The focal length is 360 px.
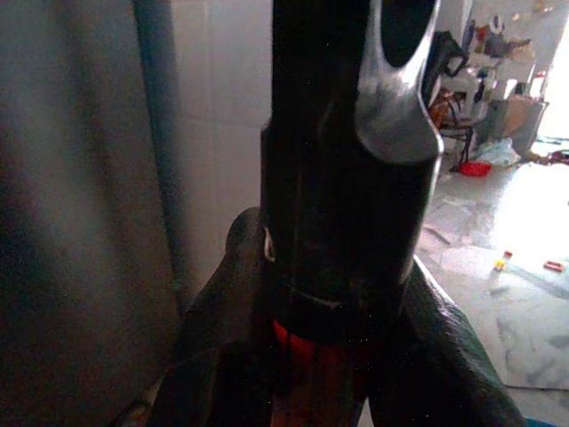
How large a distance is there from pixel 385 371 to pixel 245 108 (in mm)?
646

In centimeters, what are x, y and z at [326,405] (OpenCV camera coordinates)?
(0.7, 3.8, 7.0)

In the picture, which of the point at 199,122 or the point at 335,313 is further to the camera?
the point at 199,122

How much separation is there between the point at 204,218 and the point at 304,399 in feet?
2.634

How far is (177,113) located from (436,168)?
0.765m

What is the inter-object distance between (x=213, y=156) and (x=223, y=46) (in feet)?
0.706

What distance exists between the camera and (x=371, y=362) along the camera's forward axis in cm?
6.6

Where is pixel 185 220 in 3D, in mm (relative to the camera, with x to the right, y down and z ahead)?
(-254, 21, 882)

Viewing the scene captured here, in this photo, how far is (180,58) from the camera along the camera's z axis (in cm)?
68.8

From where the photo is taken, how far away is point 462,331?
60 millimetres

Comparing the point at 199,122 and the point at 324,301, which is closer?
the point at 324,301

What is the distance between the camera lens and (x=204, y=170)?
30.80 inches

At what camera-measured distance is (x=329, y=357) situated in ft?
0.207

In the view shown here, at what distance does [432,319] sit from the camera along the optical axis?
0.061 m

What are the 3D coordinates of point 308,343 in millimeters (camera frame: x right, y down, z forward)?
(3, 23, 62)

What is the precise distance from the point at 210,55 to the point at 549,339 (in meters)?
1.274

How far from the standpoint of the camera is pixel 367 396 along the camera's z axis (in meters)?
0.071

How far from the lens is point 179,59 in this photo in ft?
2.264

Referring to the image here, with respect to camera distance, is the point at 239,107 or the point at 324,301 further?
the point at 239,107

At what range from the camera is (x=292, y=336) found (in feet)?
0.204
